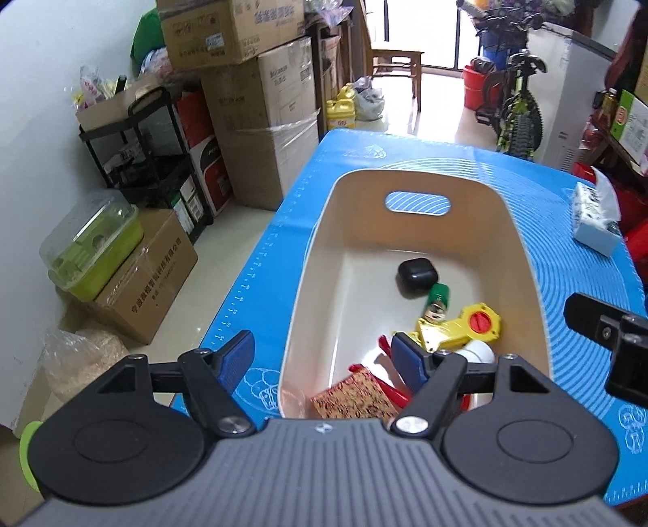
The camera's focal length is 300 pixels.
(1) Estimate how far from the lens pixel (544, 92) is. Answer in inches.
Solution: Depth: 43.7 in.
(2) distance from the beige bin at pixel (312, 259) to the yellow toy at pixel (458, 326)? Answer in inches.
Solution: Just about 6.2 in.
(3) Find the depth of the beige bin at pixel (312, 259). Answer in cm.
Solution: It's 26.9 cm away.
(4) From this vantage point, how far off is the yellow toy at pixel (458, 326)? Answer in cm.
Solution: Close to 27.7 cm.
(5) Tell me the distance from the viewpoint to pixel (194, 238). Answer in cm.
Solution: Maybe 112.4 cm.
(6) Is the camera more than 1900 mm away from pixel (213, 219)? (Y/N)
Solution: N
